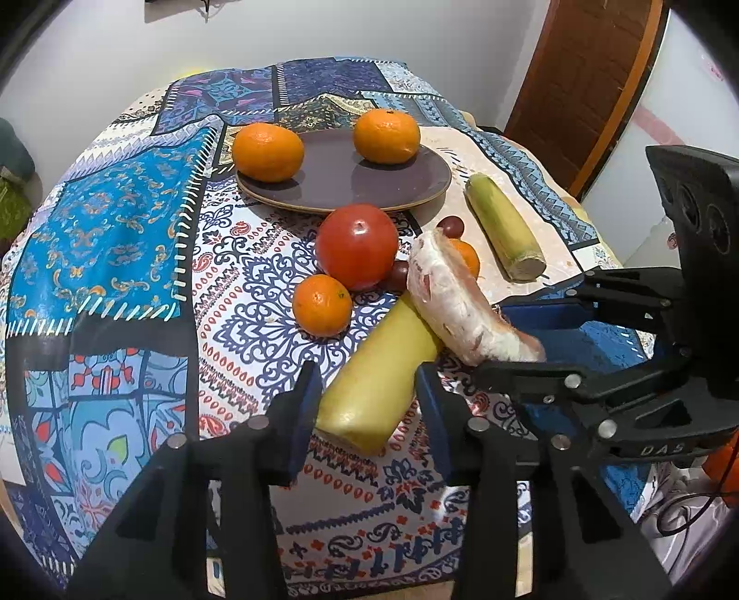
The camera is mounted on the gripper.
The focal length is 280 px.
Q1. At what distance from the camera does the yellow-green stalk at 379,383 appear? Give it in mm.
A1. Roughly 112 millimetres.

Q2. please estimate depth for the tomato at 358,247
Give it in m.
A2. Roughly 0.14 metres from the viewpoint.

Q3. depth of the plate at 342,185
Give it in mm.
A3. Approximately 233 millimetres.

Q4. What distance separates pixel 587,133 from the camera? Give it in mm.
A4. Around 1194 millimetres.

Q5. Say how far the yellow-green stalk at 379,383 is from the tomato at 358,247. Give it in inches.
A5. Somewhere around 3 inches.

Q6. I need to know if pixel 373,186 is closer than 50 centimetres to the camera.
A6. yes

